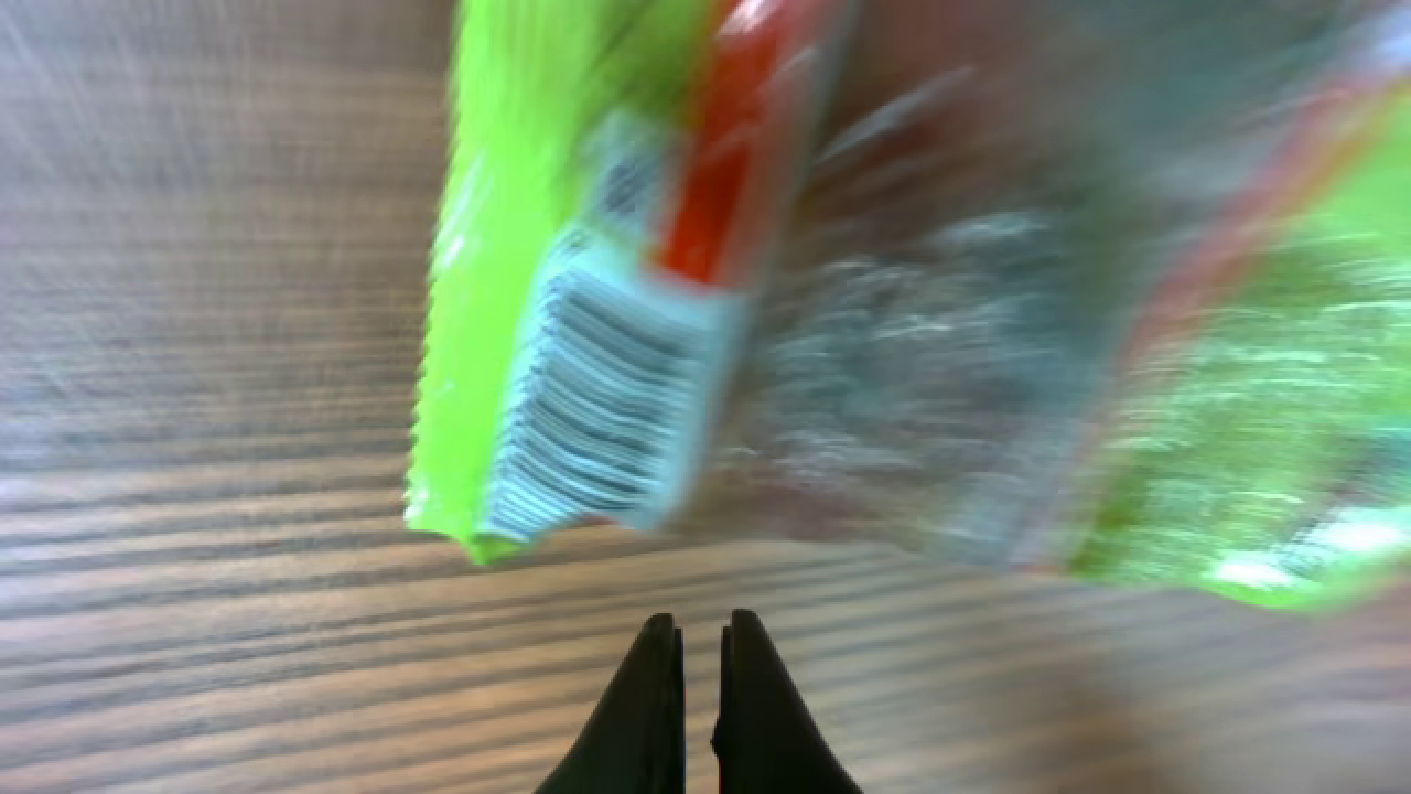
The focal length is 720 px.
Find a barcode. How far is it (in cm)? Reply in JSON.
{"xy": [605, 395], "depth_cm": 9.7}
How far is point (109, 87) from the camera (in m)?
0.071
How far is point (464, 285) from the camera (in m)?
0.087
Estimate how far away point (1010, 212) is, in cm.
9.6
